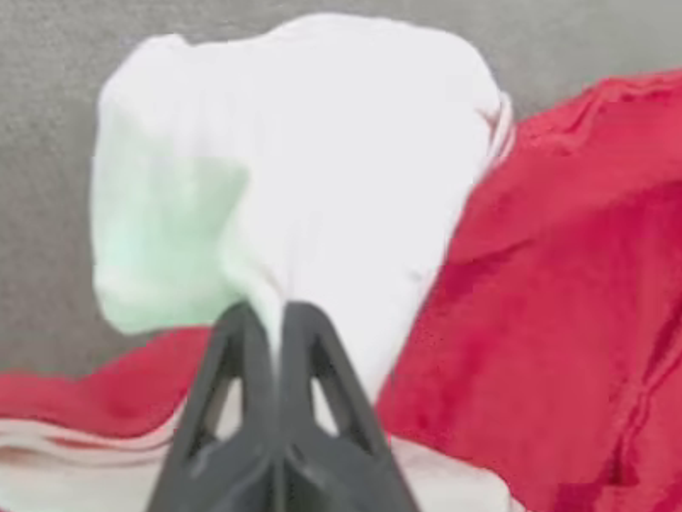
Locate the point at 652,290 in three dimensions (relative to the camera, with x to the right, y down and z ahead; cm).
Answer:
(12.3, 1.3, 34.5)

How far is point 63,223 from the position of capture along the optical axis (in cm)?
23.6

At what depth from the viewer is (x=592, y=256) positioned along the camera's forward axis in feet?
1.10

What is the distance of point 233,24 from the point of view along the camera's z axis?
0.31 m

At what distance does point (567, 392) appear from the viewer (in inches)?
11.80

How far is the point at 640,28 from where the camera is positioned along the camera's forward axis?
464 millimetres

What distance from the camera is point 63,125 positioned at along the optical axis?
25.3 cm

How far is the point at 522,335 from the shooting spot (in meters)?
0.30

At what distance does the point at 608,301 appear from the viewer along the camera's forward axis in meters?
0.33

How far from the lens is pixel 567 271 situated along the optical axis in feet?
1.07

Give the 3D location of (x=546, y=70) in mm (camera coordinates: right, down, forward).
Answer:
(94, -86, 391)
